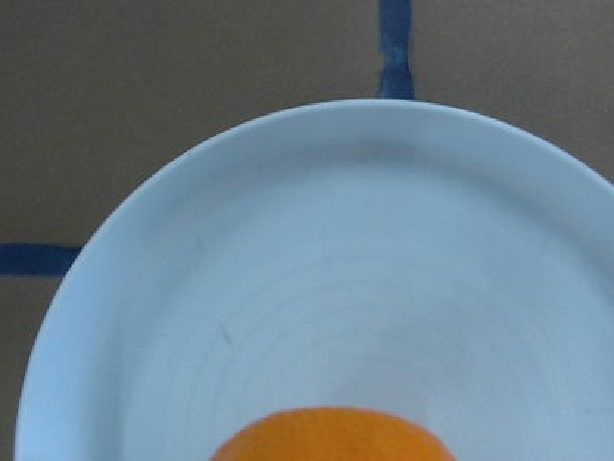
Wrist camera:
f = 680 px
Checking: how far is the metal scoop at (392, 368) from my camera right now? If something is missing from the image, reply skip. skip
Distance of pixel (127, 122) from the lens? approximately 20.6 centimetres
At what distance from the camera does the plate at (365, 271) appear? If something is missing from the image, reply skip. approximately 19.7 centimetres
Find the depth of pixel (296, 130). approximately 18.6 centimetres
